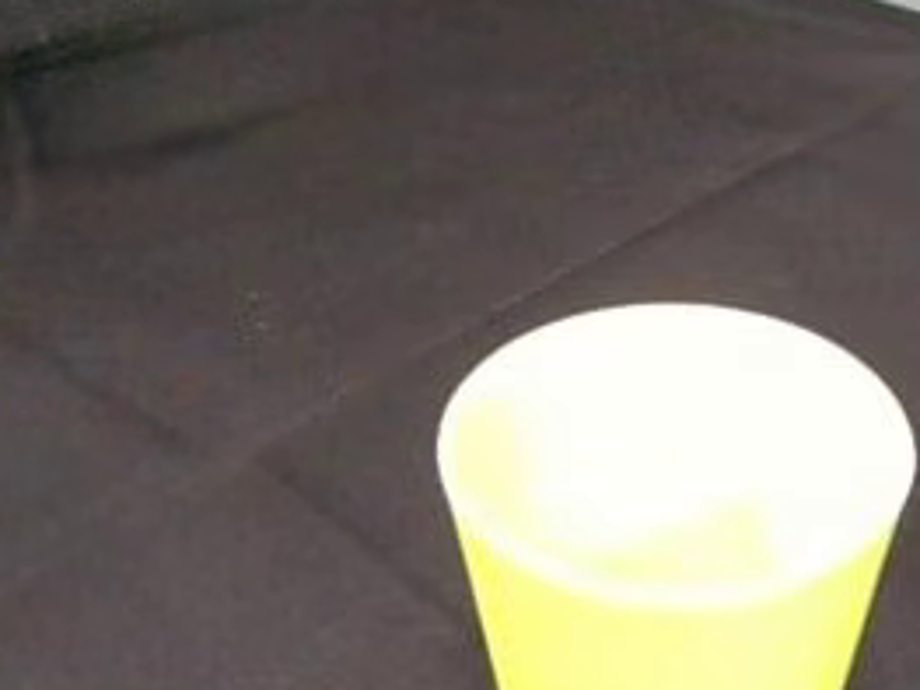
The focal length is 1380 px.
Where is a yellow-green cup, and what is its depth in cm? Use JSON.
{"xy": [676, 478], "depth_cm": 22.0}
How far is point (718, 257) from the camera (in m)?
0.386
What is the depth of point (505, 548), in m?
0.169
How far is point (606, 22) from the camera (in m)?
0.529
